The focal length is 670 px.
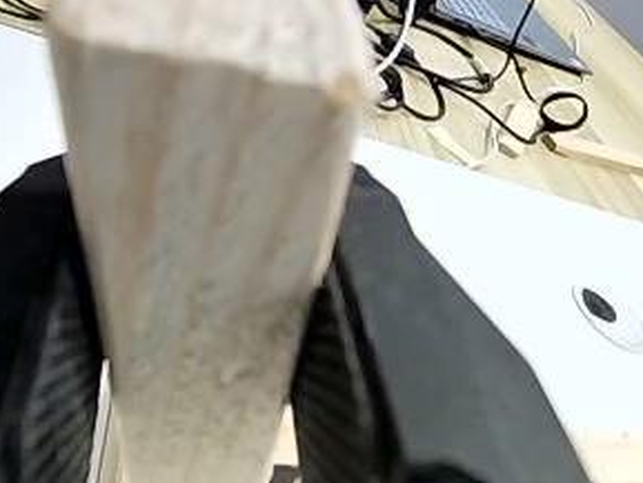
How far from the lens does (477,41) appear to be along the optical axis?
2.704 ft

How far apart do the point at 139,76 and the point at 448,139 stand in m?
0.583

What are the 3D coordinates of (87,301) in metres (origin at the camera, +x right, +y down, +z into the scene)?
(-0.024, 0.006, 0.068)

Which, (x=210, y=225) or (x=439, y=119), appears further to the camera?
(x=439, y=119)

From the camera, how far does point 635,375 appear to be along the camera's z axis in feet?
1.601

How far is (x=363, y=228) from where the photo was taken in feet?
0.229

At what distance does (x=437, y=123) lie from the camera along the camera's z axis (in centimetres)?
62.5

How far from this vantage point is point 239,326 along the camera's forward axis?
0.069 meters

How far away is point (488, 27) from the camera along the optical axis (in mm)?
840

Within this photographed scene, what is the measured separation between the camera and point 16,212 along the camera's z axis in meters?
0.066

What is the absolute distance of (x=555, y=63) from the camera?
87.4 cm

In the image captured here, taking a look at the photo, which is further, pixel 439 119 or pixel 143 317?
pixel 439 119

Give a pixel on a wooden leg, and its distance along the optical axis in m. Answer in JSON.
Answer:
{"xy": [203, 148], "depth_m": 0.055}

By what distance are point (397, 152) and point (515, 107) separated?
23.5cm

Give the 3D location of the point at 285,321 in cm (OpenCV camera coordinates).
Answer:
(-0.4, 0.8, 6.9)

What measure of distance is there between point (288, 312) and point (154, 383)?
2.0 cm
